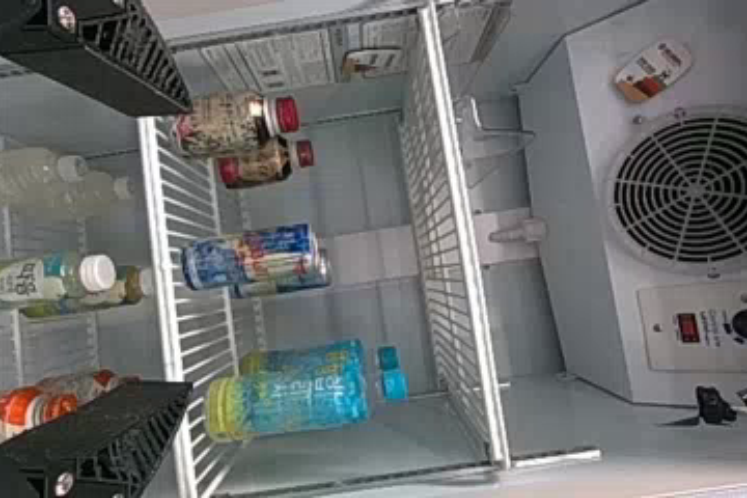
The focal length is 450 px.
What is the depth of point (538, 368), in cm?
73.6
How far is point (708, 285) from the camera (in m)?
0.490
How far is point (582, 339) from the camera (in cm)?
64.2
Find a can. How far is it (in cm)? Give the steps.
Location: (266, 254)
Opposite edges: (184, 267), (315, 247)
Apparent size = √((315 - 184)² + (267 - 247)²) = 133 px
Actual size ≈ 13.1 cm
Depth = focal length · actual size / apparent size = 450 · 13.1 / 133 = 44.3 cm
